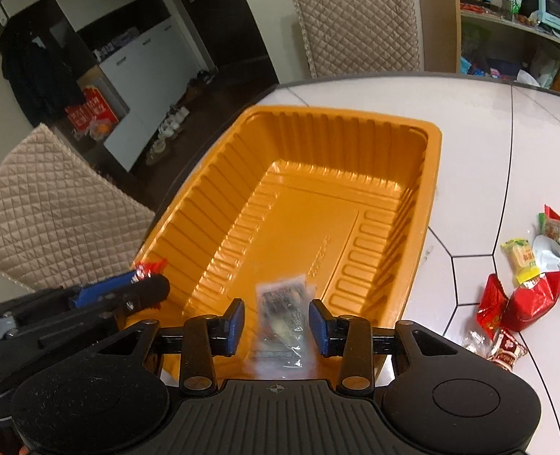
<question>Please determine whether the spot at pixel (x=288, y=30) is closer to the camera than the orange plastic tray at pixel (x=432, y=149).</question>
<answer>No.</answer>
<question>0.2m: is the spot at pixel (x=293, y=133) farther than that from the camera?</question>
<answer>Yes.</answer>
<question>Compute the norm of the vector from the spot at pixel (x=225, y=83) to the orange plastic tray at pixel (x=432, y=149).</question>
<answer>About 2.656m.</answer>
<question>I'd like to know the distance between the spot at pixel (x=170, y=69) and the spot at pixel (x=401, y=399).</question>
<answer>About 2.804m.</answer>
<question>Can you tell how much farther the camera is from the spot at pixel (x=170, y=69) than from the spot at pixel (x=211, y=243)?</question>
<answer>About 1.841m.</answer>
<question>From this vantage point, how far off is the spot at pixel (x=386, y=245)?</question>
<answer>About 0.226m.</answer>
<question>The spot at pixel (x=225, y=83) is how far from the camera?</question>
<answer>About 2.369m.</answer>
